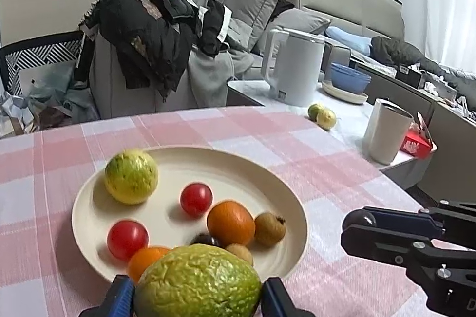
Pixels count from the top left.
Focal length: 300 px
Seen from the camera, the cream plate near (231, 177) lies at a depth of 31.7 cm.
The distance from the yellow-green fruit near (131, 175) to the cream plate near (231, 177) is 11.5 cm.
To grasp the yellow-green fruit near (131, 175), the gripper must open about 4.8 cm.
